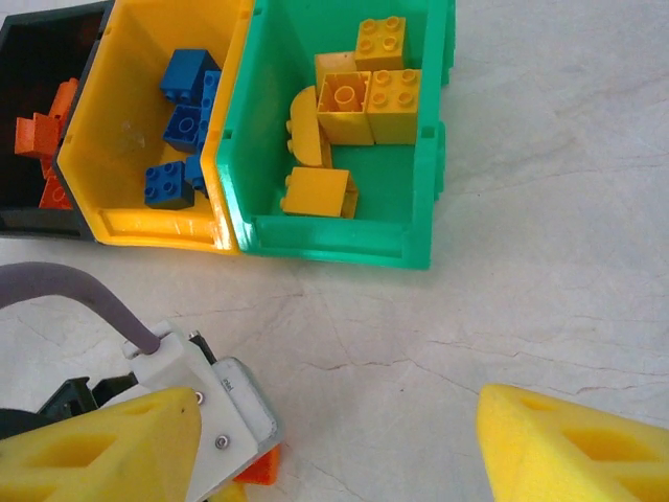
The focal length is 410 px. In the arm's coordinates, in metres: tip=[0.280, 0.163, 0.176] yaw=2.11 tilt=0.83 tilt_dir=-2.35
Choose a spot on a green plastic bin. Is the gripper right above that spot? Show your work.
Green plastic bin: pixel (335, 246)
Where the gripper would land: (410, 401)
Error right in the picture ≈ -0.034 m
Error up in the picture ≈ 0.088 m
Picture right, in the arm's axes = (cos(yaw), sin(yaw)) = (cos(2.11), sin(2.11)) = (-0.513, 0.858)
Picture up, in the arm's axes = (-sin(yaw), cos(yaw)) = (-0.858, -0.513)
Move = error right × picture right + error up × picture up = -0.034 × (-0.513, 0.858) + 0.088 × (-0.858, -0.513) = (-0.058, -0.074) m
Target = tip + move = (0.280, 0.163) + (-0.058, -0.074) = (0.222, 0.089) m
Distance to move = √((-0.058)² + (-0.074)²) = 0.094 m
Lined up (within 0.02 m)? 0.094 ≥ 0.02, so no
